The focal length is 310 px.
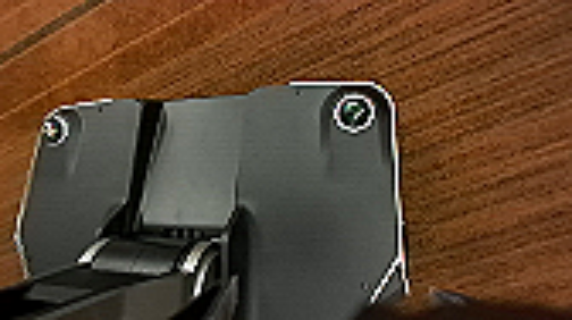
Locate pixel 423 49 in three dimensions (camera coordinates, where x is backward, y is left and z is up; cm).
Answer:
(-65.0, -29.3, 23.4)

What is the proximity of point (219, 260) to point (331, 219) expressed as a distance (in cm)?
15.2

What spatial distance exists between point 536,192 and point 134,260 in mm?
743

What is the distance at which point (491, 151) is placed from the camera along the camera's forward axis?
2.100 ft

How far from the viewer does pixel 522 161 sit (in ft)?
2.067

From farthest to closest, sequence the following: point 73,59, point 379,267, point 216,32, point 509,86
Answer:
1. point 73,59
2. point 216,32
3. point 509,86
4. point 379,267

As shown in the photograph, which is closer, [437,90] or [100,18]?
[437,90]

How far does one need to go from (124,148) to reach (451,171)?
64.4cm

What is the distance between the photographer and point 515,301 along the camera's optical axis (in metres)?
0.590

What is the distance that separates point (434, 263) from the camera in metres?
0.675

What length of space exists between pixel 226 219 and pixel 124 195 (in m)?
0.176

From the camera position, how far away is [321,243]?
0.403 meters

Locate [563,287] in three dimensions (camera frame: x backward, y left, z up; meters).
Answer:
(-0.624, -0.566, -0.261)

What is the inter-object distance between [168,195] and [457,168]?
582 mm

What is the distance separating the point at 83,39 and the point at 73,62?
0.243ft

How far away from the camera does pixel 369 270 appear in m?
0.381

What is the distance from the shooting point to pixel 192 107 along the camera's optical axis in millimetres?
542

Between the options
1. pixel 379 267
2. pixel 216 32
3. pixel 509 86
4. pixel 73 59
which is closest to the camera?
pixel 379 267

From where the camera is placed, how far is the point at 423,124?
66.2 centimetres

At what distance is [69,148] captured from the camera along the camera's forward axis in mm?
549

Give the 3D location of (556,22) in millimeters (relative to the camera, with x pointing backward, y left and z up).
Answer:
(-596, -528, 268)

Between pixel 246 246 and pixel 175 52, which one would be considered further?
pixel 175 52

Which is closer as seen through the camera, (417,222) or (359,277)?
(359,277)
